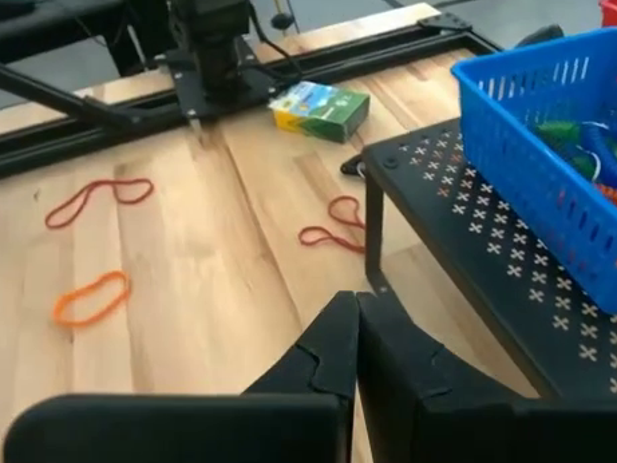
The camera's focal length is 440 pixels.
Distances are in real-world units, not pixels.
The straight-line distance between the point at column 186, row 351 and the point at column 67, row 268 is 0.167 meters.
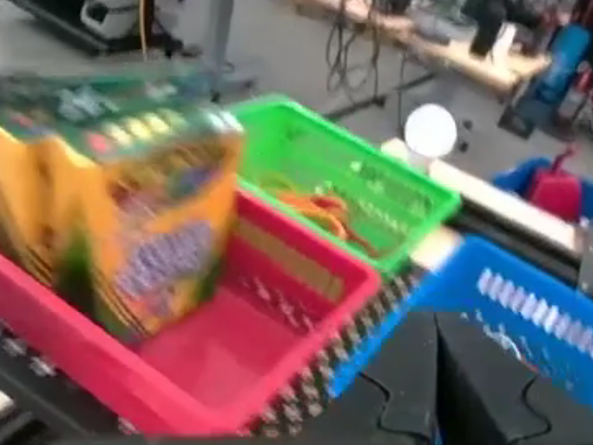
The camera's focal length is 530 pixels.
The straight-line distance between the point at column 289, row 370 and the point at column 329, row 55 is 3.613 meters.
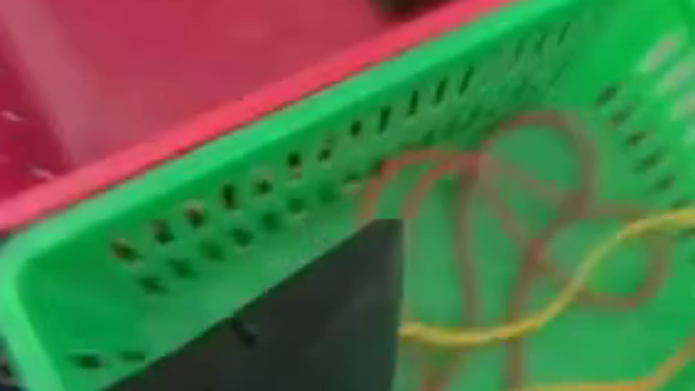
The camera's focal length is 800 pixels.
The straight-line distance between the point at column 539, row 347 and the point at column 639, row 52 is 0.078 meters.
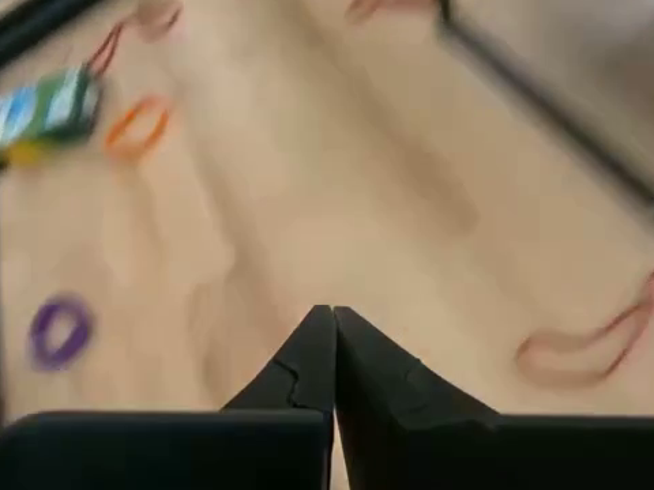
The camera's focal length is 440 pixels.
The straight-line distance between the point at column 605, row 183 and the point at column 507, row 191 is 0.048 meters.
